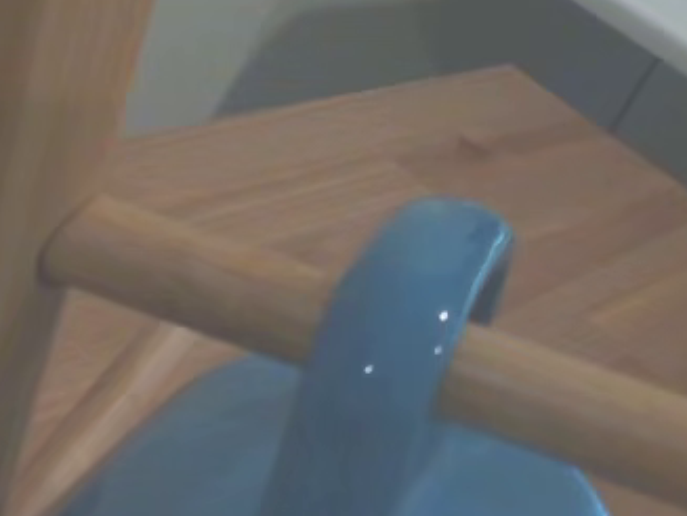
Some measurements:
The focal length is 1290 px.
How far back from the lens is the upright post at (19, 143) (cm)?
Somewhere near 10.7 centimetres.
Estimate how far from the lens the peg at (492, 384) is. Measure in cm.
11.2 centimetres, roughly.
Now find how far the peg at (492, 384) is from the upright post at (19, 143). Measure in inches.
Around 1.8 inches.
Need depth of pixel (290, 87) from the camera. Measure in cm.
About 113.2 centimetres.
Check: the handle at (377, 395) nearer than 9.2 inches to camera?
Yes.
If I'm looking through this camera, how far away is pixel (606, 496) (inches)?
Pixel (606, 496) sits about 19.2 inches away.
